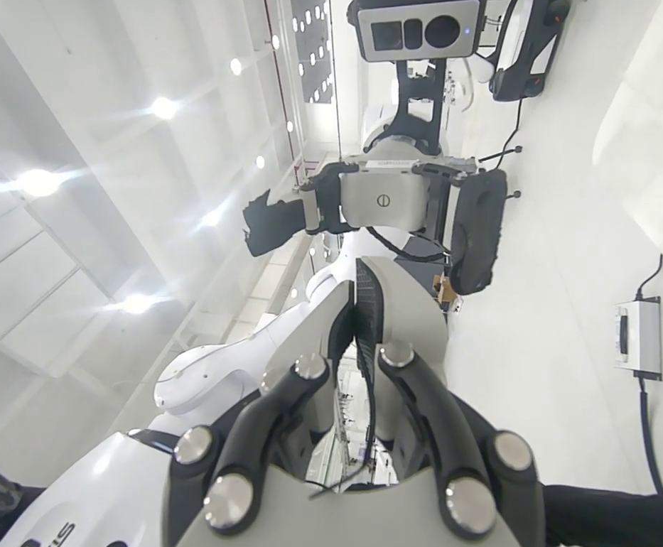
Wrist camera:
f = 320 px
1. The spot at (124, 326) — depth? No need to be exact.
Approximately 470 cm.
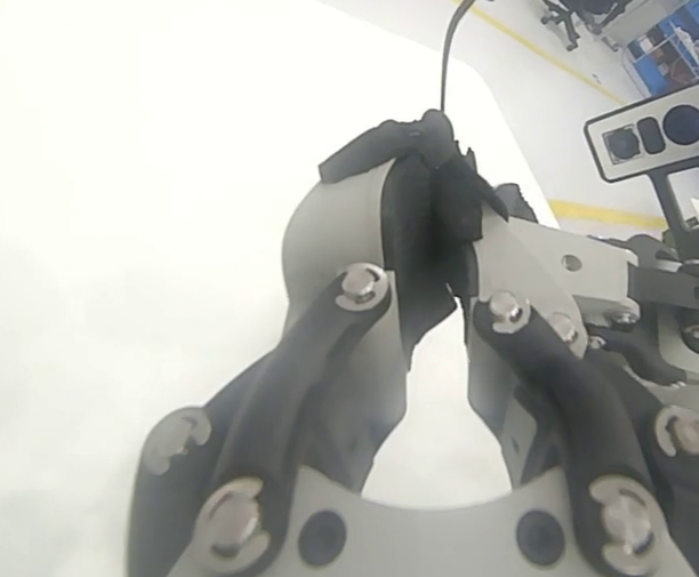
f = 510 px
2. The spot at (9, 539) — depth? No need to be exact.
Approximately 28 cm.
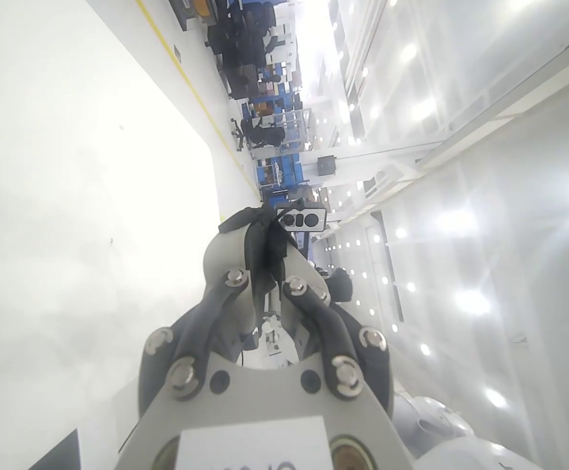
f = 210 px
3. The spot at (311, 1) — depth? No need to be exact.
Approximately 520 cm.
